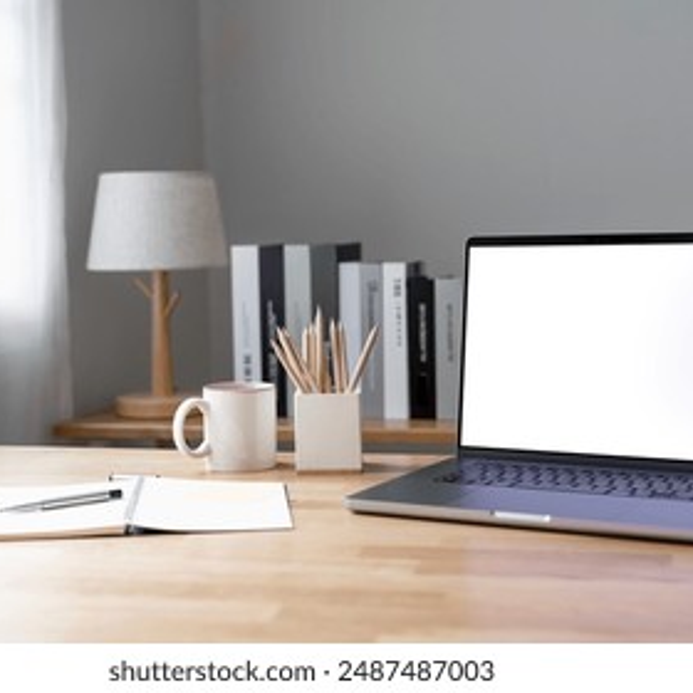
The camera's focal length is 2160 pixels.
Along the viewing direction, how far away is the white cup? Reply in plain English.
It's 7.5 ft away.
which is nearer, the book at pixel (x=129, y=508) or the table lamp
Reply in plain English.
The book sits closer.
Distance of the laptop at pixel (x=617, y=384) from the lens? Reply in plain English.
That's 7.1 ft.
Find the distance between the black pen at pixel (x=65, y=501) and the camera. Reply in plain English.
Around 6.9 ft.
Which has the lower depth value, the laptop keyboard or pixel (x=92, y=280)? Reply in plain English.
The laptop keyboard, by the look of it.
